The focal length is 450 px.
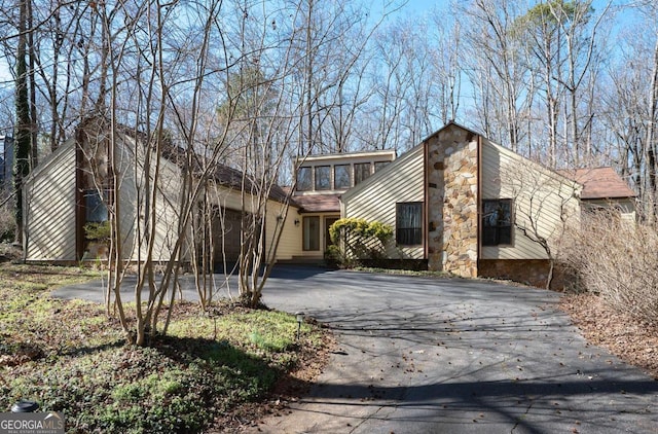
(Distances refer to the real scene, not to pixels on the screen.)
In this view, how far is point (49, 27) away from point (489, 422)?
252 inches

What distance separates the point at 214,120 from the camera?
7754 millimetres

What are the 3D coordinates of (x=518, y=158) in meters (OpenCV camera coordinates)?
(6.30, -1.93, 15.08)

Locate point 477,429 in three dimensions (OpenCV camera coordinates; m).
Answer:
(1.24, 1.77, 3.79)

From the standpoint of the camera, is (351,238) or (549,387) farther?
(351,238)

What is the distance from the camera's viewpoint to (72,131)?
8.77 meters

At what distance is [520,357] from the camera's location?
567cm

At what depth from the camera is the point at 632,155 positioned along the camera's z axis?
23844 millimetres

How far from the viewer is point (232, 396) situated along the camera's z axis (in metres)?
4.32

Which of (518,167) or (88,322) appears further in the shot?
(518,167)

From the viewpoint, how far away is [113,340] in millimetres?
5043

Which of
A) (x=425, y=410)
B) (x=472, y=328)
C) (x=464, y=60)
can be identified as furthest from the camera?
(x=464, y=60)

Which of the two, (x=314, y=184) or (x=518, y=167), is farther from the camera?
(x=314, y=184)

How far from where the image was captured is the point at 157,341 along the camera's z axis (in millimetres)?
4957

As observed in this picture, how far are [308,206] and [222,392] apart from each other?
16215 millimetres

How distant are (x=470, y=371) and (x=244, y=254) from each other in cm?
420

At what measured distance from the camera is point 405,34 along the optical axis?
14711mm

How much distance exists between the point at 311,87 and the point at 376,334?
4257 mm

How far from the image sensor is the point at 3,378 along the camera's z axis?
400cm

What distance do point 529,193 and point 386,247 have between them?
519 centimetres

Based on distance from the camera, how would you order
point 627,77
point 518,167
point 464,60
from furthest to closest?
point 464,60 > point 627,77 > point 518,167

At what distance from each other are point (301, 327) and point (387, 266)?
403 inches

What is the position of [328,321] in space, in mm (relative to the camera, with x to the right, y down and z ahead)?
(-9, 1751, 7625)
